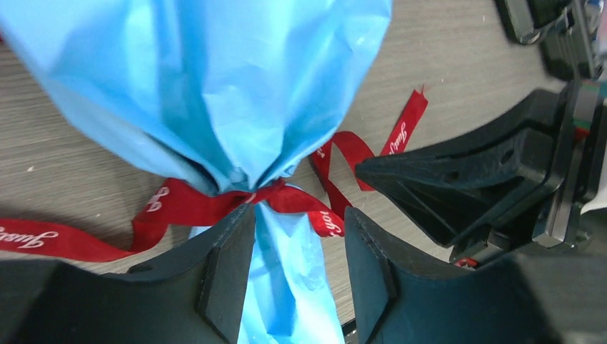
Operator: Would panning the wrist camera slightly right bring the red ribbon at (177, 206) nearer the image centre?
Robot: No
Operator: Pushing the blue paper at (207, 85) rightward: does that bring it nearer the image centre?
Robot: Yes
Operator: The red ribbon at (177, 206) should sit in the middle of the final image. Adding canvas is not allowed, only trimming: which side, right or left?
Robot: Right
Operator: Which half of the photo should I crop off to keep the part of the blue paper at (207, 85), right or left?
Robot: Right
